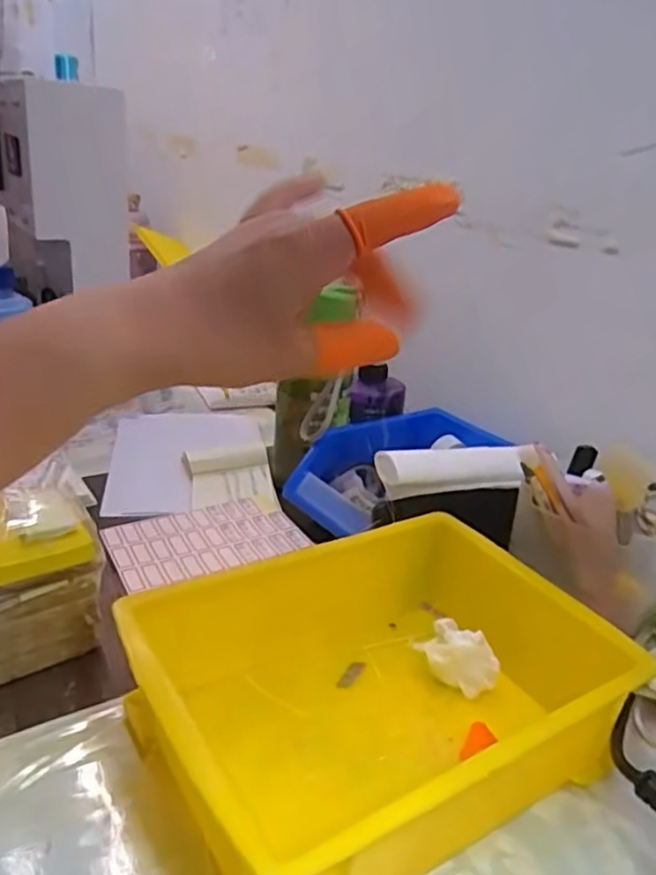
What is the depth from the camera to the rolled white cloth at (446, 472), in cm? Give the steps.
Opposite edges: (376, 472), (537, 464)
Actual size parallel to the image plane ≈ 12.2 cm
Size in the image = √((537 − 376)² + (472 − 464)²) = 161 px
Focal length ≈ 680 px
Distance = focal length × actual size ÷ size in the image = 680 × 12.2 ÷ 161 = 51.5 cm
